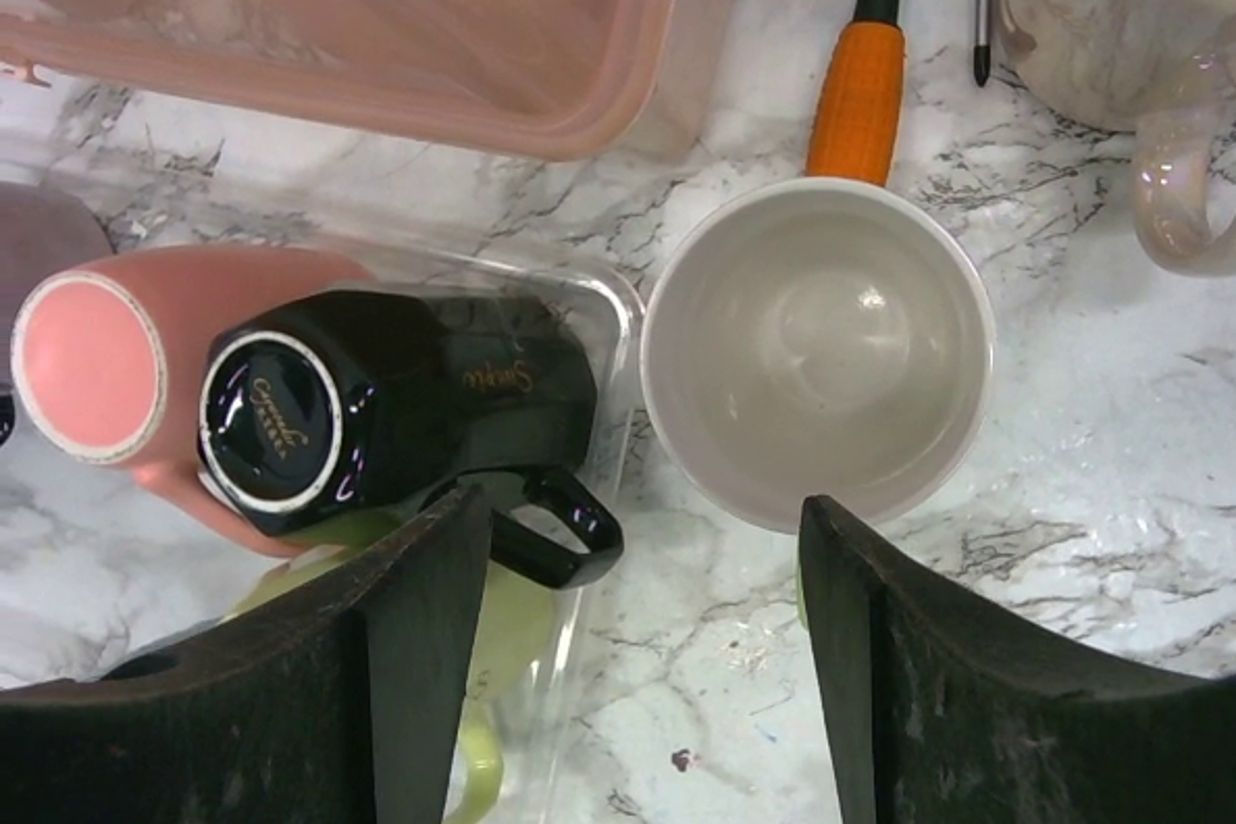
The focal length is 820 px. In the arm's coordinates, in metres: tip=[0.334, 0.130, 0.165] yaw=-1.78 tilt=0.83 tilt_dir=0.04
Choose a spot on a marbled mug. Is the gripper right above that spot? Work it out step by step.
Marbled mug: pixel (1166, 30)
Going straight down, the gripper lands at: (700, 477)
Gap right in the picture ≈ 0.100 m
Gap up in the picture ≈ 0.096 m
Picture right, in the arm's axes = (cos(yaw), sin(yaw)) = (cos(-1.78), sin(-1.78)) = (-0.208, -0.978)
Picture up, in the arm's axes = (-sin(yaw), cos(yaw)) = (0.978, -0.208)
Move = gap right × picture right + gap up × picture up = 0.100 × (-0.208, -0.978) + 0.096 × (0.978, -0.208) = (0.073, -0.118) m
Target = tip + move = (0.334, 0.130) + (0.073, -0.118) = (0.407, 0.012) m
Distance to move = √(0.073² + (-0.118)²) = 0.139 m
Lined up (within 0.02 m)? 0.139 ≥ 0.02, so no
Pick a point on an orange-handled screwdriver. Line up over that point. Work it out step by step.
Orange-handled screwdriver: pixel (856, 92)
Going straight down, the gripper lands at: (700, 477)
Gap right in the picture ≈ 0.033 m
Gap up in the picture ≈ 0.109 m
Picture right, in the arm's axes = (cos(yaw), sin(yaw)) = (cos(-1.78), sin(-1.78)) = (-0.208, -0.978)
Picture up, in the arm's axes = (-sin(yaw), cos(yaw)) = (0.978, -0.208)
Move = gap right × picture right + gap up × picture up = 0.033 × (-0.208, -0.978) + 0.109 × (0.978, -0.208) = (0.100, -0.055) m
Target = tip + move = (0.334, 0.130) + (0.100, -0.055) = (0.434, 0.075) m
Distance to move = √(0.100² + (-0.055)²) = 0.114 m
Lined up already (within 0.02 m)? 0.114 ≥ 0.02, so no
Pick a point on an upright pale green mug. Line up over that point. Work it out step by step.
Upright pale green mug: pixel (816, 352)
Going straight down, the gripper lands at: (700, 477)
Gap right in the picture ≈ 0.018 m
Gap up in the picture ≈ 0.029 m
Picture right, in the arm's axes = (cos(yaw), sin(yaw)) = (cos(-1.78), sin(-1.78)) = (-0.208, -0.978)
Picture up, in the arm's axes = (-sin(yaw), cos(yaw)) = (0.978, -0.208)
Move = gap right × picture right + gap up × picture up = 0.018 × (-0.208, -0.978) + 0.029 × (0.978, -0.208) = (0.025, -0.024) m
Target = tip + move = (0.334, 0.130) + (0.025, -0.024) = (0.359, 0.106) m
Distance to move = √(0.025² + (-0.024)²) = 0.035 m
Lined up already (within 0.02 m)? 0.035 ≥ 0.02, so no
